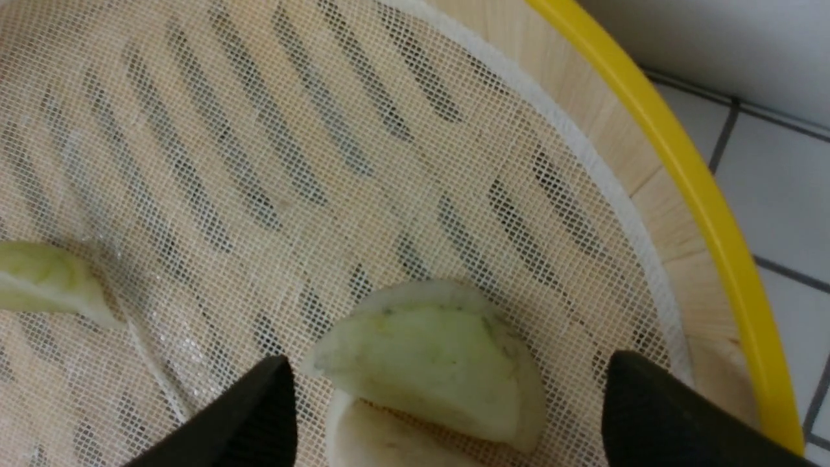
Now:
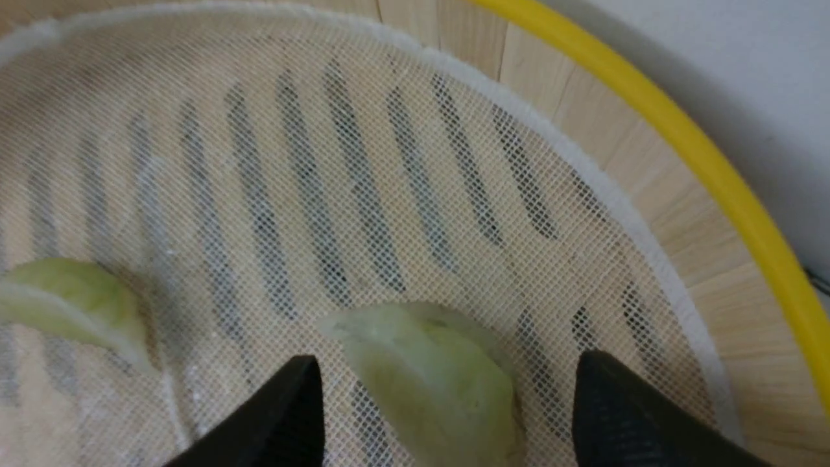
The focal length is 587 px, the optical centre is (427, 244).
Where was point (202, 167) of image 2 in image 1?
[116, 130]
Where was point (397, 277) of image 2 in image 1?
[316, 192]
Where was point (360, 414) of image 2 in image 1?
[310, 321]
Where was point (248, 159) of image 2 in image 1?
[155, 113]
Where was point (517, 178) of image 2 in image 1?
[413, 70]
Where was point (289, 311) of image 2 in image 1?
[224, 245]
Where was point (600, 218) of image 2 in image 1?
[498, 90]
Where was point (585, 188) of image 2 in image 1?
[477, 64]
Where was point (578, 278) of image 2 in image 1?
[485, 153]
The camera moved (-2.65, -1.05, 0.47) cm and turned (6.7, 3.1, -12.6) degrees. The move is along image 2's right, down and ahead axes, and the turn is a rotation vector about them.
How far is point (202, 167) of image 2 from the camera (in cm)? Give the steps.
Match in image 1: (116, 130)
Lens distortion: small
Corrected for the turn = (116, 130) rotated by (-6.7, -3.1, 12.6) degrees = (107, 129)
Parallax in x = 107 - 202 = -95 px
Pixels from centre = 107 - 427 = -320 px
Depth = (focal length × move right - pixels from centre × move ahead) / parallax = (587 × (-2.65) - (-320) × 0.47) / (-95) = (-1555.55 - (-150.4)) / (-95) = -1405.15 / (-95) = 14.8 cm
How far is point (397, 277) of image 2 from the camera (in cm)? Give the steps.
Match in image 1: (316, 192)
Lens distortion: small
Corrected for the turn = (316, 192) rotated by (-6.7, -3.1, 12.6) degrees = (290, 233)
Parallax in x = 290 - 397 = -107 px
Pixels from centre = 290 - 427 = -137 px
Depth = (focal length × move right - pixels from centre × move ahead) / parallax = (587 × (-2.65) - (-137) × 0.47) / (-107) = (-1555.55 - (-64.39)) / (-107) = -1491.16 / (-107) = 13.9 cm
